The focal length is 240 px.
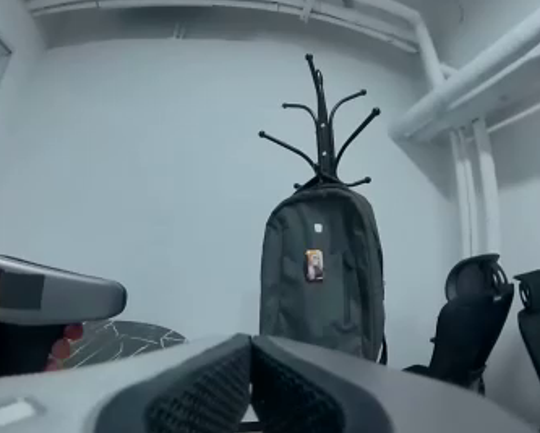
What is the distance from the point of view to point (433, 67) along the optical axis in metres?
1.213

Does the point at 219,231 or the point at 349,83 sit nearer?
the point at 219,231

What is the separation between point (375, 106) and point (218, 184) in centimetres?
130.5

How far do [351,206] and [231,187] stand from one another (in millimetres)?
919

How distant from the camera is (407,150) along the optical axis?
168.5cm

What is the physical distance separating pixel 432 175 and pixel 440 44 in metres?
0.998

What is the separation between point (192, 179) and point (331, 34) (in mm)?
1628

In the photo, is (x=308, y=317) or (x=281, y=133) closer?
(x=308, y=317)

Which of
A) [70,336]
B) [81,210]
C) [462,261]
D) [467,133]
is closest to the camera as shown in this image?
[70,336]

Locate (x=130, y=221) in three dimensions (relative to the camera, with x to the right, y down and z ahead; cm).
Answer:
(-77.5, 2.9, 123.8)

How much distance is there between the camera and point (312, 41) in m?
1.653

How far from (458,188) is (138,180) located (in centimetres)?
199.6

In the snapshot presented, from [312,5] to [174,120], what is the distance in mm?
1178

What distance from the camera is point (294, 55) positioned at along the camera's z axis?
1599 millimetres

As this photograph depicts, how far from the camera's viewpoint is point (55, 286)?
3.86 inches

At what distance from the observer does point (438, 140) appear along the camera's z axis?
5.747ft

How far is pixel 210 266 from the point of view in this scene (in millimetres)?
1291

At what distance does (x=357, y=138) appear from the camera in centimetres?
160.2

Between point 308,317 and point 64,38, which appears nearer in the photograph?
point 308,317

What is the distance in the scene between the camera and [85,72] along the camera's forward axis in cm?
129.5

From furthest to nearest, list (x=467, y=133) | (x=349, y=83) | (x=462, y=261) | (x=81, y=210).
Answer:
1. (x=349, y=83)
2. (x=467, y=133)
3. (x=81, y=210)
4. (x=462, y=261)

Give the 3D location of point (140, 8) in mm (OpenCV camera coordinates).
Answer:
(-1006, -1659, 1430)

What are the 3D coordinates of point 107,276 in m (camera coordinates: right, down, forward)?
(-0.895, 0.338, 1.174)
